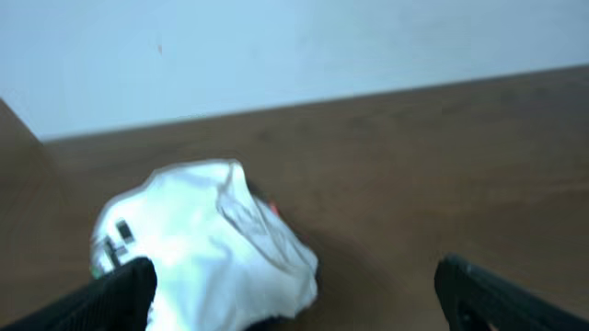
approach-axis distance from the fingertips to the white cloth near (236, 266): 15 centimeters
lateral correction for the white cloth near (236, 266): Left
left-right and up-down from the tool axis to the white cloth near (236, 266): 6 centimeters left, then 14 centimeters down
